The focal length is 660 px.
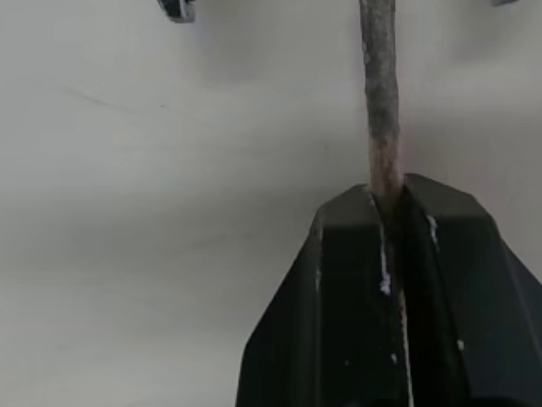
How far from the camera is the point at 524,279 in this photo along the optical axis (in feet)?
0.230

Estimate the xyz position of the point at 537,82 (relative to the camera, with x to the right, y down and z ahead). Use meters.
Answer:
(0.041, -0.018, 0.096)

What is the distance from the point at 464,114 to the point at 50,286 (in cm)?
6.9

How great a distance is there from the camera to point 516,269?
0.232ft

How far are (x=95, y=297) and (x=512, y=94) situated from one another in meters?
0.071

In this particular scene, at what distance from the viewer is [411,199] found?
0.287 ft

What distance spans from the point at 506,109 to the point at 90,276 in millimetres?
69

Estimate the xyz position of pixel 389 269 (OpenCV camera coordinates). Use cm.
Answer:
(1.3, 0.7, 7.0)

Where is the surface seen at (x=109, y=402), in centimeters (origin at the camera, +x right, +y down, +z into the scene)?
(-2.5, 3.1, 10.6)

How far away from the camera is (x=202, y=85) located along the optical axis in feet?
0.330

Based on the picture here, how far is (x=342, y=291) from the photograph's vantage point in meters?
0.068

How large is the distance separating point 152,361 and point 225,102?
4.2cm

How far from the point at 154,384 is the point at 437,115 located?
0.060 meters

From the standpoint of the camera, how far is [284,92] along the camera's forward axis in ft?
0.325

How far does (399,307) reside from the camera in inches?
2.63

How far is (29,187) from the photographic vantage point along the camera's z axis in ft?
0.341

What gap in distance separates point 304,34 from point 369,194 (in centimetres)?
2.7

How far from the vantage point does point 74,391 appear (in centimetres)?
10.6
